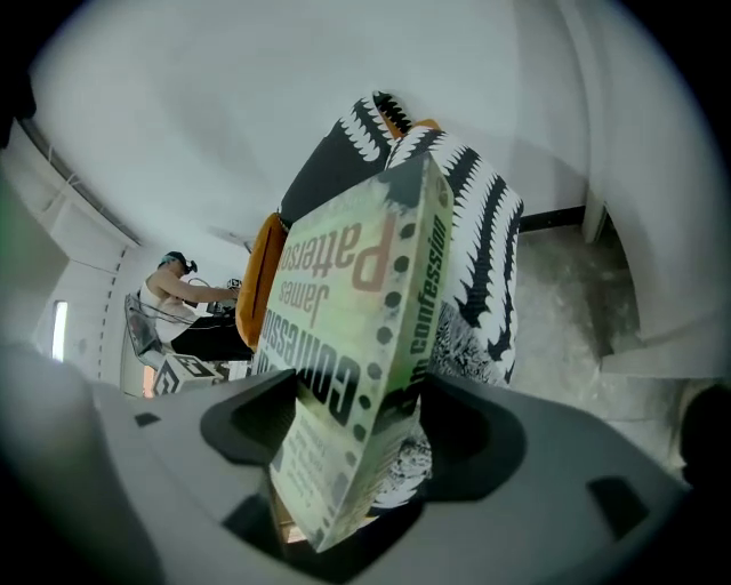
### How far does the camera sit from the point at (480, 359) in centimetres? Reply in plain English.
The depth is 12.7 centimetres.

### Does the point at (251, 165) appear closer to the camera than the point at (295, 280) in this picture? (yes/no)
no

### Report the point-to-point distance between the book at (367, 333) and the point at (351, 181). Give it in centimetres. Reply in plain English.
Estimated: 42.7 centimetres.

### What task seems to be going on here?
You seem to be picking up or moving a paperback with your gripper.

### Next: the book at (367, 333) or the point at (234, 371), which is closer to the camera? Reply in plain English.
The book at (367, 333).

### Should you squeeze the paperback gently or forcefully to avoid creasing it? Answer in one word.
Gently

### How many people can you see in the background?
There is one person in the background.

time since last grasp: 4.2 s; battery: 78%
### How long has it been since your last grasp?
4.2 seconds

